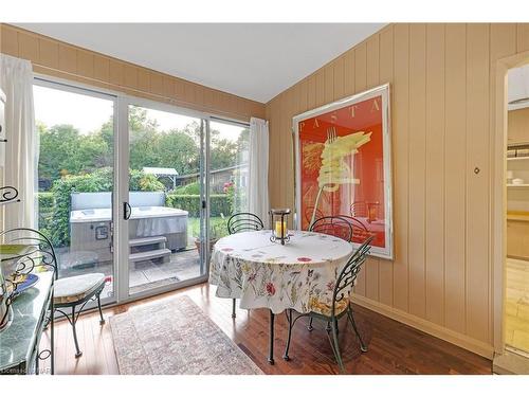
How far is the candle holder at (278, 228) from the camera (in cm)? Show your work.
Opposite edges: (283, 208), (281, 244)
True size ≈ 30.8 cm
Size in the image = √((283 − 281)² + (244 − 208)²) = 36 px
Focal length ≈ 240 px
Distance = focal length × true size ÷ size in the image = 240 × 30.8 ÷ 36 = 205.3 cm
